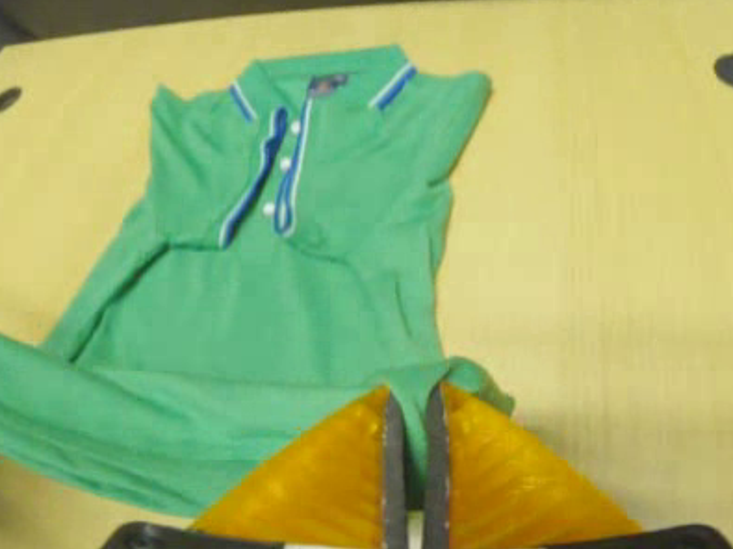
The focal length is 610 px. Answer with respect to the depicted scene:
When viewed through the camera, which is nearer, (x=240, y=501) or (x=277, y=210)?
(x=240, y=501)

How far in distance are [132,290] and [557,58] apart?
0.416 m

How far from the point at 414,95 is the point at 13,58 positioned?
0.639 m

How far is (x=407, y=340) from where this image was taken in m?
0.352

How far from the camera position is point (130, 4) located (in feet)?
2.047

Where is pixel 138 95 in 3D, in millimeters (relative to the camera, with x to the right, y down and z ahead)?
(-247, -201, 572)

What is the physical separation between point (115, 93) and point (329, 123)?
0.285 metres

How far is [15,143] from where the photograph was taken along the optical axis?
22.50 inches

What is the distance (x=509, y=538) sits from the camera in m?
0.090

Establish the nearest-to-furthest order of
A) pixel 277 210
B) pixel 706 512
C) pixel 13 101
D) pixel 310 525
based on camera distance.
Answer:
pixel 310 525 → pixel 706 512 → pixel 277 210 → pixel 13 101

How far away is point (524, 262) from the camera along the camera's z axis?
37.1 centimetres

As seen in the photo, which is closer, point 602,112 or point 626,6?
point 602,112

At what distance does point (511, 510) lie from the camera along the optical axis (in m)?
0.098

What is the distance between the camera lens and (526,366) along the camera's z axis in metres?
0.334

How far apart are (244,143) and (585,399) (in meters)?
0.344

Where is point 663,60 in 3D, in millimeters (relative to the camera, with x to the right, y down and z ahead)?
(261, -202, 440)

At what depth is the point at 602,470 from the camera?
289mm

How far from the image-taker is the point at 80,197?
492 mm

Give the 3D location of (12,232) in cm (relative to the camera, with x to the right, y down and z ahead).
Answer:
(-33.0, -2.3, 48.5)

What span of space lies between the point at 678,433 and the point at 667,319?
0.081m

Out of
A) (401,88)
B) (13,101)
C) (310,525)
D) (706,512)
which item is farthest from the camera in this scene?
(13,101)

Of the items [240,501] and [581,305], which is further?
[581,305]

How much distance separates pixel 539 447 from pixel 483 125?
1.232 feet
